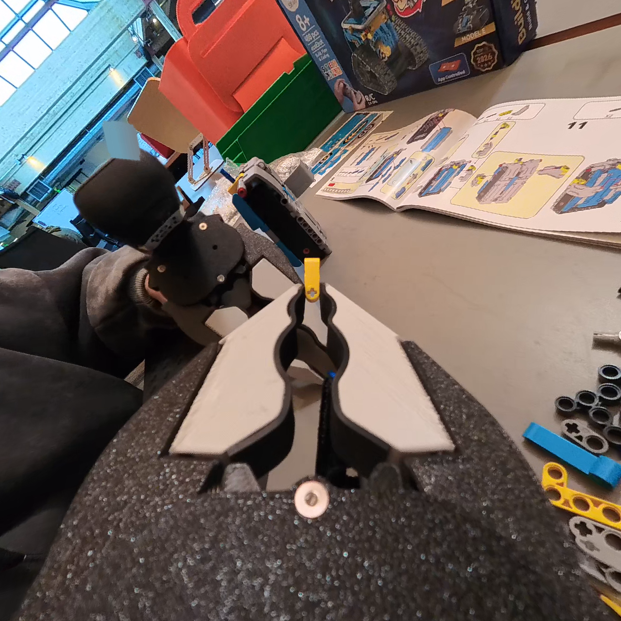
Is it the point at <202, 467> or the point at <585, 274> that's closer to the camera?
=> The point at <202, 467>
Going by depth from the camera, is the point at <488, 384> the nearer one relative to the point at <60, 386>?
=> Yes
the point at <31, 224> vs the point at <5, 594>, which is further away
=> The point at <31, 224>
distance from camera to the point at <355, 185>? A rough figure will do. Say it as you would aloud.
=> Thirty-seven centimetres
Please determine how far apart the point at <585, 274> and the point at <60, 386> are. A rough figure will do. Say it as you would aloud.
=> Forty-seven centimetres
